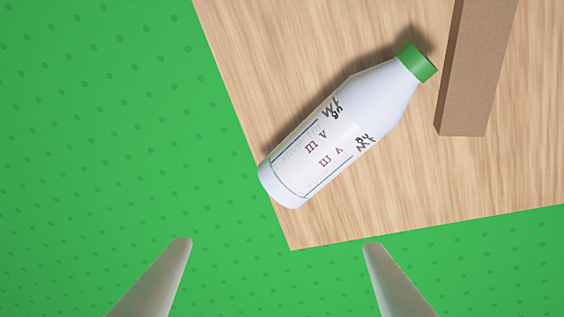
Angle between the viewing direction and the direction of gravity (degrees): 31
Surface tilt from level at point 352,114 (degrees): 27
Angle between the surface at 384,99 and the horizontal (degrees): 24
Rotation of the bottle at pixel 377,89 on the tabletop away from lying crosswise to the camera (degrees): 49
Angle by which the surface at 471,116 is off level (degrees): 0
